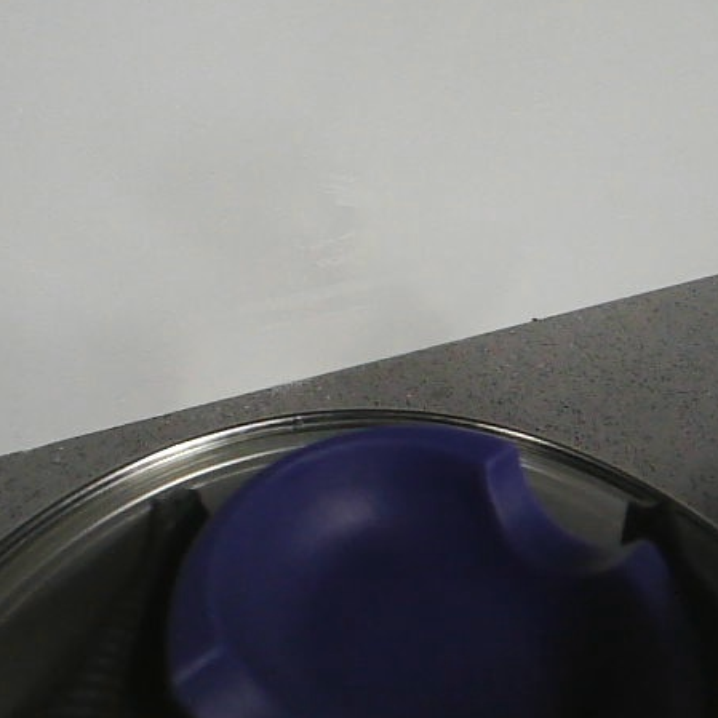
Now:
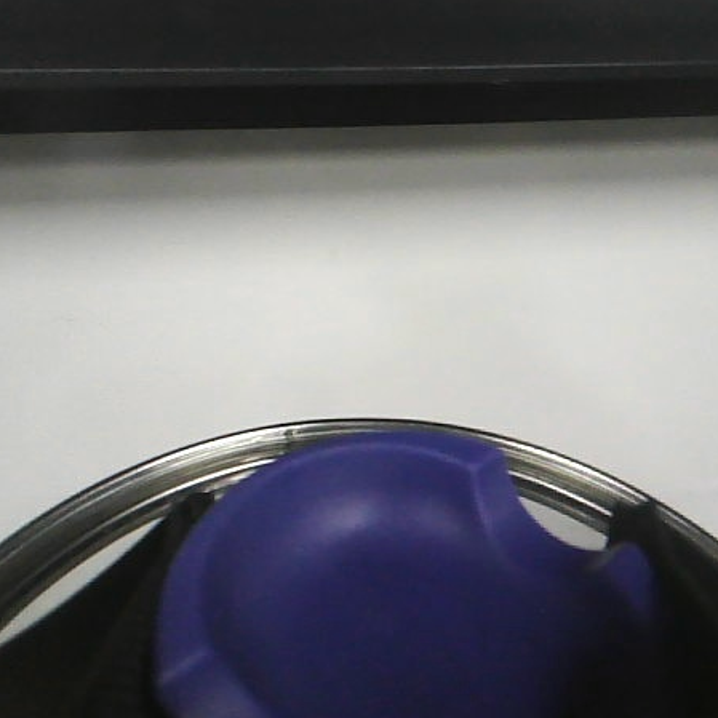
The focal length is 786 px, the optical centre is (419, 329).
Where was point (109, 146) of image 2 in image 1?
out of view
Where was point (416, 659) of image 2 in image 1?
moved
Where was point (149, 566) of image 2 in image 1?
on the gripper
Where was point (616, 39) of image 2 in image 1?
out of view
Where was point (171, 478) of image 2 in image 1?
moved
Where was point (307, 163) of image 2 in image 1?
out of view
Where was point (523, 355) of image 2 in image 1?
out of view
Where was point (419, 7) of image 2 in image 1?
out of view
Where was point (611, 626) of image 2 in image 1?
on the gripper
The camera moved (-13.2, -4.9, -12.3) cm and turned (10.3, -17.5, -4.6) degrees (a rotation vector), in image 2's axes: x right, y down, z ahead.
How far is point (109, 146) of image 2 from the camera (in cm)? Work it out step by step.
Match in image 1: out of view, so can't triangulate
Depth by eye ≈ 34.8 cm
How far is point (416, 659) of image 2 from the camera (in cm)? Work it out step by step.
Match in image 1: it moved, so can't triangulate
Depth by eye ≈ 10.1 cm
